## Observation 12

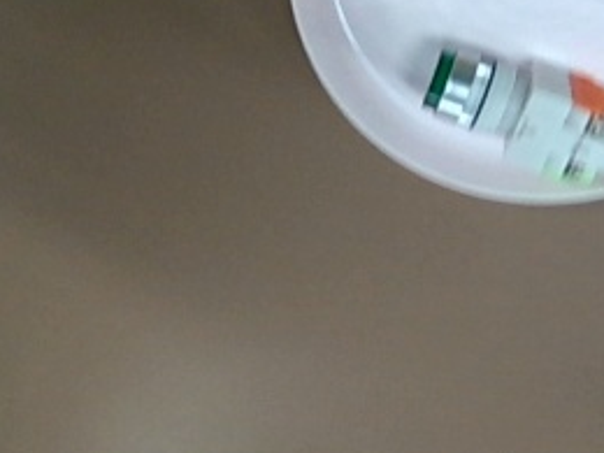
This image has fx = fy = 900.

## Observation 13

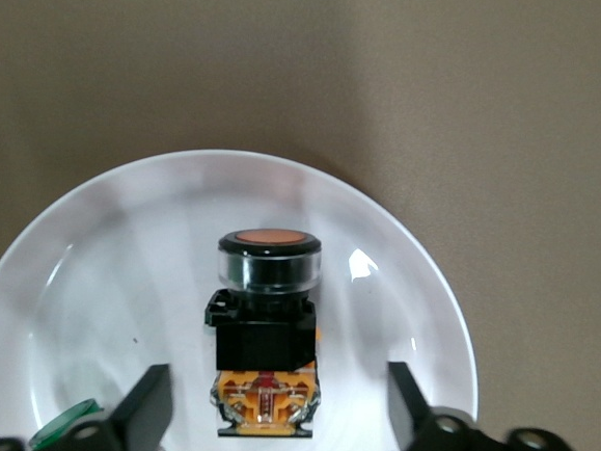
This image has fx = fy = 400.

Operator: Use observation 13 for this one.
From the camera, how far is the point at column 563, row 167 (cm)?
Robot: 15.2 cm
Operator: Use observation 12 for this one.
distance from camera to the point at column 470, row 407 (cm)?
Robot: 43.0 cm
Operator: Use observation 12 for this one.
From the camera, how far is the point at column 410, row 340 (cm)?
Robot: 41.8 cm
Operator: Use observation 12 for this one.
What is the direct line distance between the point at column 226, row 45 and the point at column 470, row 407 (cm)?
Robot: 20.2 cm
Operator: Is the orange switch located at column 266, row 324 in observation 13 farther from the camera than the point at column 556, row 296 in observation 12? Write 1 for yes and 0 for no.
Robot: 0
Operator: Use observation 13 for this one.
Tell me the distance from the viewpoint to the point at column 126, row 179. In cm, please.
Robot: 14.0 cm
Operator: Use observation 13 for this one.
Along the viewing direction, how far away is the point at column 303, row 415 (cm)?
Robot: 13.2 cm
